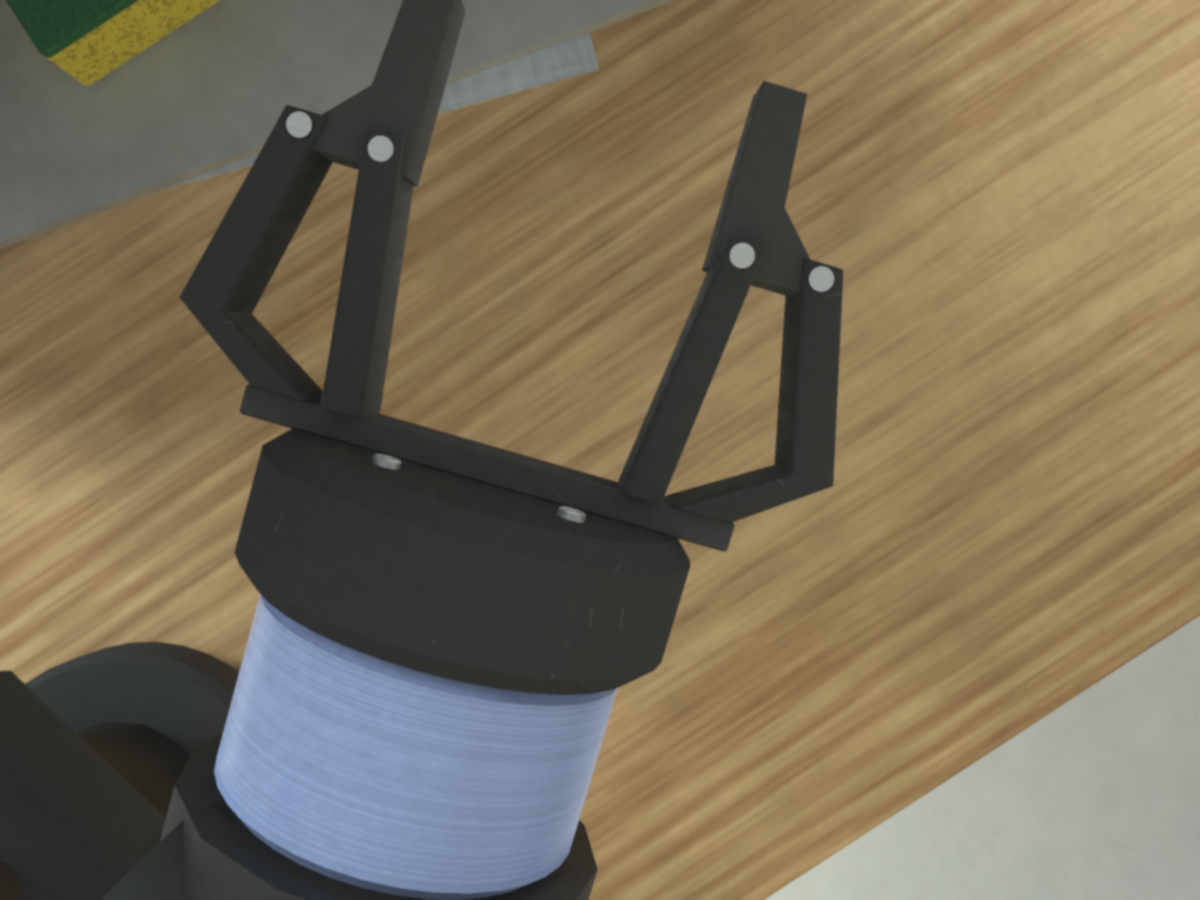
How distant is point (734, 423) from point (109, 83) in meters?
0.330

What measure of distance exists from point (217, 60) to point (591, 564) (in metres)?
0.421

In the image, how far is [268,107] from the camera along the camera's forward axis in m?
0.502

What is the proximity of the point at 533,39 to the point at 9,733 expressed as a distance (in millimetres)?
358

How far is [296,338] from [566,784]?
36.1 centimetres

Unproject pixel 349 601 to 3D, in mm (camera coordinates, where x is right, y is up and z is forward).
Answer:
(-40, -24, 171)

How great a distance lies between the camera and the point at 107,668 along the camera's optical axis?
1.553 feet

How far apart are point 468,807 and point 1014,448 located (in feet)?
1.289

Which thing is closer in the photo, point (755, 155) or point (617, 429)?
point (755, 155)

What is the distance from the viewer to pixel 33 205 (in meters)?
0.502

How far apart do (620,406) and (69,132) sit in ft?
0.935

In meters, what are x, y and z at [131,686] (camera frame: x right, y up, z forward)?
(-0.204, -0.103, 0.473)

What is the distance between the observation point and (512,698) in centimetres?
18.2

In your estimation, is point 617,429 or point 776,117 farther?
point 617,429

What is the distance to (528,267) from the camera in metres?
0.509

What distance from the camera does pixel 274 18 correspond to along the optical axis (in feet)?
1.649

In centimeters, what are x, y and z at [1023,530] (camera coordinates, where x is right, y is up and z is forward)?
(19.7, -3.7, 50.5)

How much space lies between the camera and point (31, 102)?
1.651 ft

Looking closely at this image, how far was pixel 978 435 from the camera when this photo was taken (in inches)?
19.91

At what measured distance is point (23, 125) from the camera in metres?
0.503

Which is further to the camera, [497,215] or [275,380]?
[497,215]
